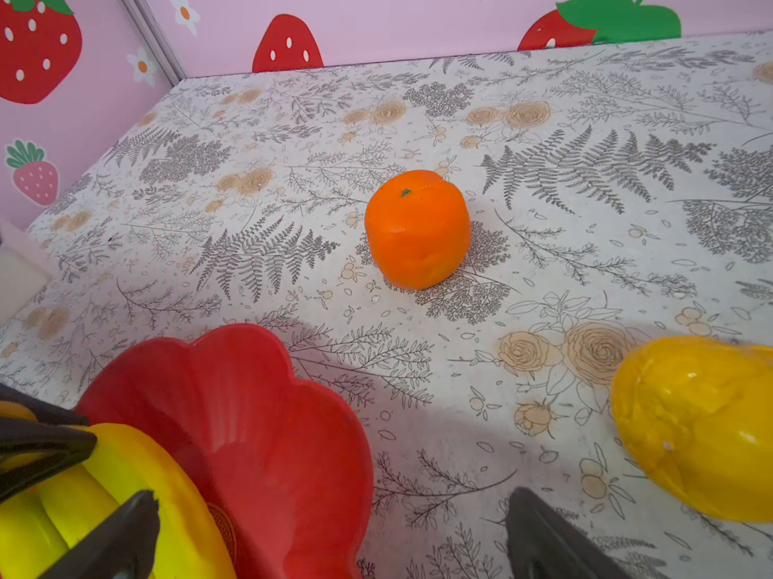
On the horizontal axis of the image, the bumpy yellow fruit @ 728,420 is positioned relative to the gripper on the right.
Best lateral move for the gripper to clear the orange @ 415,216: left.
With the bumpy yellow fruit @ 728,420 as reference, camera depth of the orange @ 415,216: farther.
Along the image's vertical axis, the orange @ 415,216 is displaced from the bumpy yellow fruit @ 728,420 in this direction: up.
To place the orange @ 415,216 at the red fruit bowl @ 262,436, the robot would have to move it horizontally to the left in the image.
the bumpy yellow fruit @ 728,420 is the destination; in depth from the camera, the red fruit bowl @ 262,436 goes closer
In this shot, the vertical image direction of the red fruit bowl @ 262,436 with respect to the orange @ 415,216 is down.
